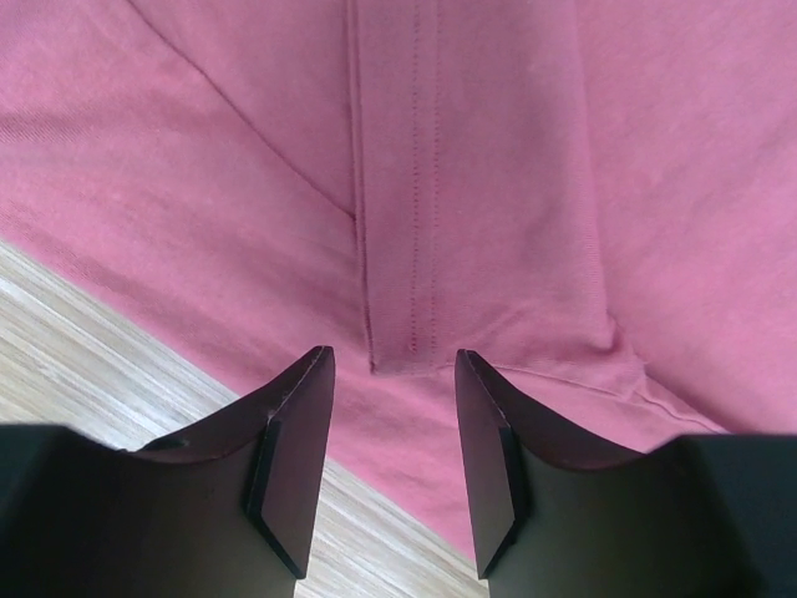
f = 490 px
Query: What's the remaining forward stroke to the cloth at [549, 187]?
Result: The cloth at [549, 187] is 0.047 m ahead.
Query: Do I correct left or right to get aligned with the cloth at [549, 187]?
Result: Confirmed: right.
